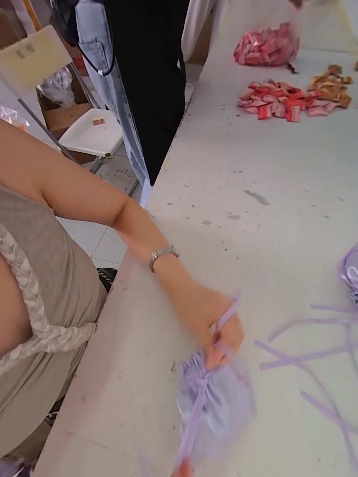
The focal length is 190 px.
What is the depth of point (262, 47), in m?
0.693
